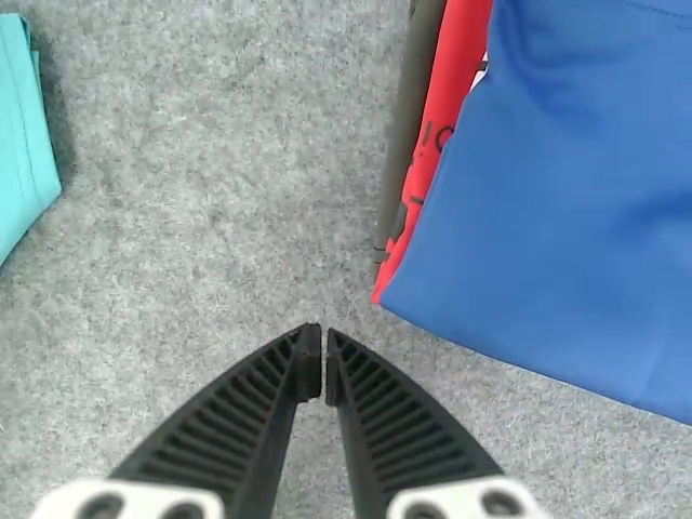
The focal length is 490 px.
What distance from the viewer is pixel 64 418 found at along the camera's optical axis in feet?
0.89

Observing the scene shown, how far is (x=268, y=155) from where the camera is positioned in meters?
0.25

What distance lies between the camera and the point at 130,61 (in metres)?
0.24

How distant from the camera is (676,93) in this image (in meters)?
0.19

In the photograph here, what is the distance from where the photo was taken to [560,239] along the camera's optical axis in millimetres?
193

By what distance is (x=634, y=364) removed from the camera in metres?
0.20

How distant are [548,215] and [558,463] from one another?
6.63 inches

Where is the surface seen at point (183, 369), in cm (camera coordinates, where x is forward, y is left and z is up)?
(26.7, 9.5, -6.0)

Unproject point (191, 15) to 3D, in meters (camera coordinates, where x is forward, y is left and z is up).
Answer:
(0.237, 0.080, 0.118)

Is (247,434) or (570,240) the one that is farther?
(570,240)

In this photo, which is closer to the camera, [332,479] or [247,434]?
[247,434]

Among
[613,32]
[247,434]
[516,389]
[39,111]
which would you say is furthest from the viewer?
[516,389]

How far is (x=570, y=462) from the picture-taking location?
0.932ft

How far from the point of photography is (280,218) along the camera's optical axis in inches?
10.02

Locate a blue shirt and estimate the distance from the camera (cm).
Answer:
[562,195], 19.3 cm

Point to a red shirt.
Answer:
[449,120]

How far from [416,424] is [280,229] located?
6.89 inches

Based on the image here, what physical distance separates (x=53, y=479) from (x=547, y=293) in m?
0.28

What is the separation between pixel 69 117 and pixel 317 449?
218 mm
